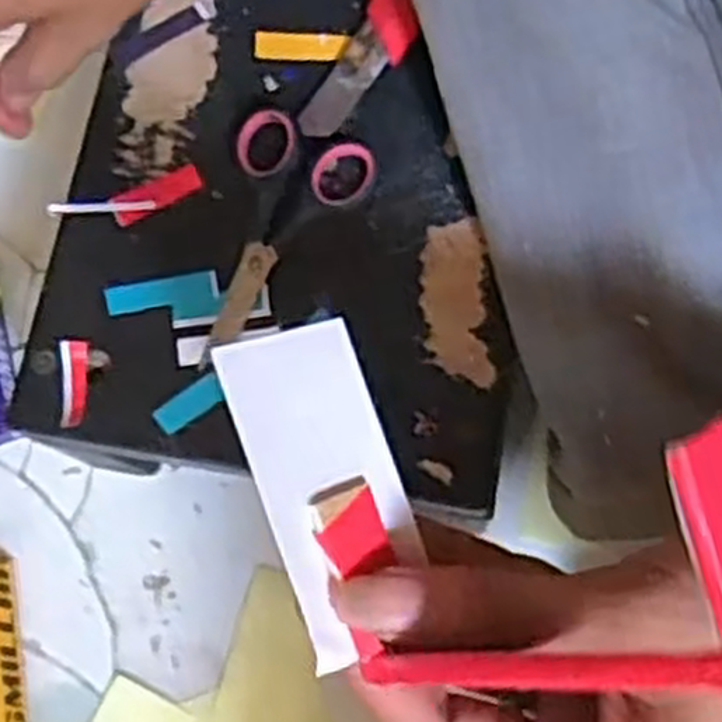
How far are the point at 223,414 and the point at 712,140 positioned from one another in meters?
0.226

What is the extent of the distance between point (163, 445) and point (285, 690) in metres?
0.166

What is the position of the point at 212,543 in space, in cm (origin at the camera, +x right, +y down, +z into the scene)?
(-7.7, 9.4, 59.0)

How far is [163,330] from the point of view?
0.478 metres

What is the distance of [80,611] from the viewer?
0.585 m

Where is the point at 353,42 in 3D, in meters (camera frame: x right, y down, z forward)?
(-0.003, -0.143, 0.493)

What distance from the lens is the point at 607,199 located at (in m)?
0.430

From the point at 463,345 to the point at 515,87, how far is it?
0.357 feet

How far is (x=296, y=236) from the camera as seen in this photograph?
47.6 centimetres

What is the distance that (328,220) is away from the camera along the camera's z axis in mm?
478

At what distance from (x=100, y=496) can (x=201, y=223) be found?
18.5 cm

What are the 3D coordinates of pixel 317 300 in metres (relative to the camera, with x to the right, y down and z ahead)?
(-0.018, -0.026, 0.474)

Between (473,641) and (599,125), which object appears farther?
(599,125)

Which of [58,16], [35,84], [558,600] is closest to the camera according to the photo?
[558,600]

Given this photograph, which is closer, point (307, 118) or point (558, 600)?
point (558, 600)

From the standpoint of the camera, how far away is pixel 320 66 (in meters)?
0.497

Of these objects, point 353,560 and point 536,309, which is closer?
point 353,560

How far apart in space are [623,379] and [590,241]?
57mm

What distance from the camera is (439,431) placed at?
0.459m

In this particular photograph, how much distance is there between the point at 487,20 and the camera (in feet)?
1.409

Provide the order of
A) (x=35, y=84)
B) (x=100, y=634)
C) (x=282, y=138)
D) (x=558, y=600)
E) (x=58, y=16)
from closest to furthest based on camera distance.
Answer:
1. (x=558, y=600)
2. (x=58, y=16)
3. (x=35, y=84)
4. (x=282, y=138)
5. (x=100, y=634)

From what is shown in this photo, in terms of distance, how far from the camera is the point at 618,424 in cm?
44.7

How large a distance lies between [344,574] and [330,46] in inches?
11.61
